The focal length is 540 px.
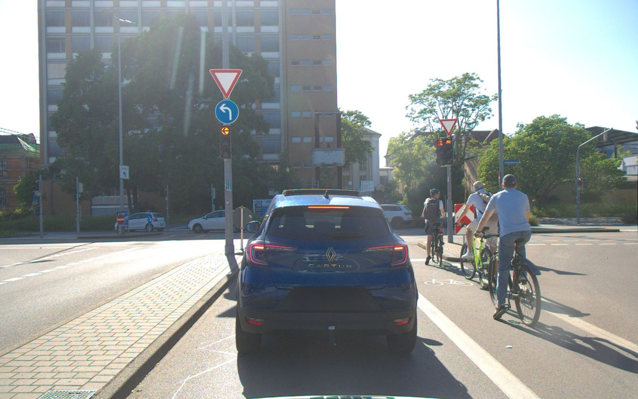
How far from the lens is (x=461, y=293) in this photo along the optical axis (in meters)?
8.73

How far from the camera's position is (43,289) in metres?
9.49

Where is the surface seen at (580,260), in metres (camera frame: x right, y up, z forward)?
(6.28, -1.49, 13.17)

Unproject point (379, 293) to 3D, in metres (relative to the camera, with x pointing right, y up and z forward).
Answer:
(0.51, -0.85, 4.88)

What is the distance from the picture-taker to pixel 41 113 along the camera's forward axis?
3049 inches

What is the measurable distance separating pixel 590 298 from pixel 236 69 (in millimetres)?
9672

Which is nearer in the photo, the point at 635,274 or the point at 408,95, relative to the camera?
the point at 635,274

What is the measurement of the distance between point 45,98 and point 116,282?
78129mm

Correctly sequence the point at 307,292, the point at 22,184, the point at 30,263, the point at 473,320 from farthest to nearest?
the point at 22,184
the point at 30,263
the point at 473,320
the point at 307,292

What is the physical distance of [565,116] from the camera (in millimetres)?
47189

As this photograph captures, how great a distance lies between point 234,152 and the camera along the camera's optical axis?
53487 millimetres

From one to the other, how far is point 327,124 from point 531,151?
41.2m

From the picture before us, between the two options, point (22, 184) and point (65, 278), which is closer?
point (65, 278)

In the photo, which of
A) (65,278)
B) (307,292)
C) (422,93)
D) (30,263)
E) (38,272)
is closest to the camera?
(307,292)

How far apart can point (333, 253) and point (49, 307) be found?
524cm

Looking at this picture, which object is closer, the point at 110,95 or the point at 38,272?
the point at 38,272

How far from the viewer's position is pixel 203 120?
50366 millimetres

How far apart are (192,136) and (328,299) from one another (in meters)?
47.8

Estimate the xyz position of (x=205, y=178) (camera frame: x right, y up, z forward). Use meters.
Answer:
(-11.38, 1.65, 51.49)

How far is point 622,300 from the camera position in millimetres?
8241

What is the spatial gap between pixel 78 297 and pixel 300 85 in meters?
73.2

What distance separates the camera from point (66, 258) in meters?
15.8

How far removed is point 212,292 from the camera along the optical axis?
26.6 feet
